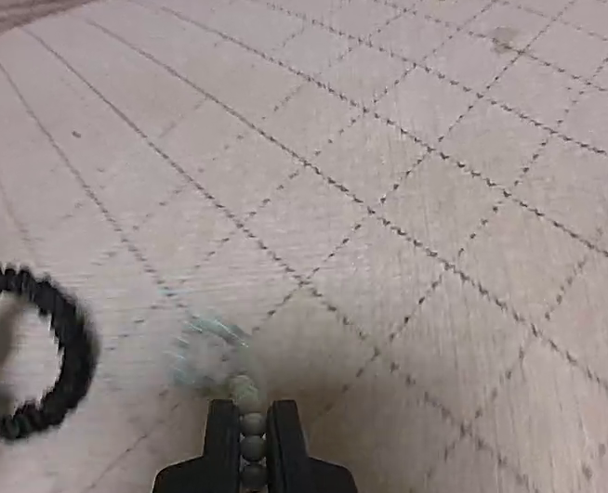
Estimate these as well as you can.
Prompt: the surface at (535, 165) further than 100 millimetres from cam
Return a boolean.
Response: true

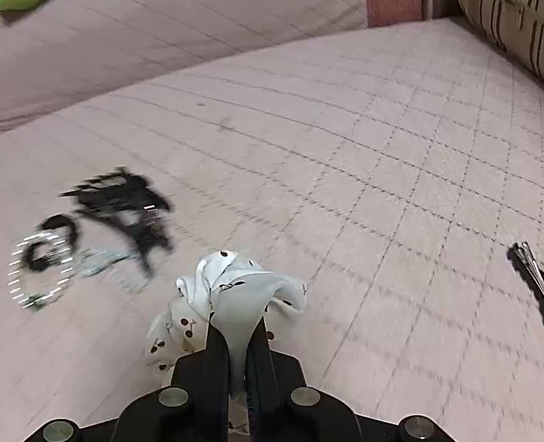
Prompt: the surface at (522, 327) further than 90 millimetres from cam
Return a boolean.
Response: true

